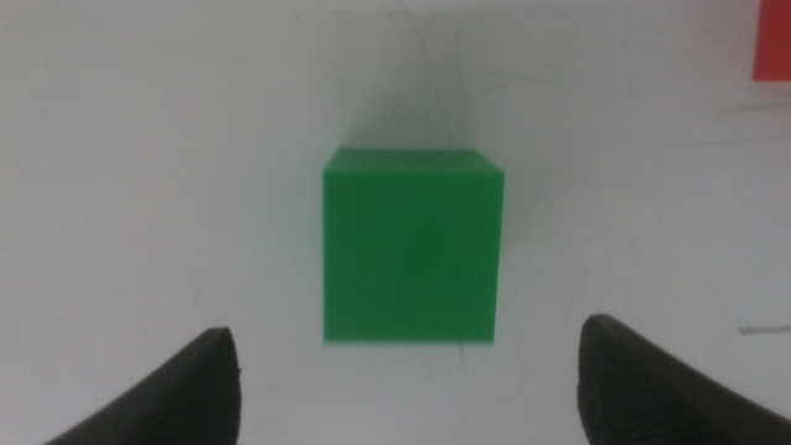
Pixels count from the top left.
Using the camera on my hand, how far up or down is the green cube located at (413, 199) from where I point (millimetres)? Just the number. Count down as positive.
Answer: -23
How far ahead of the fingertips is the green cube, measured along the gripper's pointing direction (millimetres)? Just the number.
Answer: 44
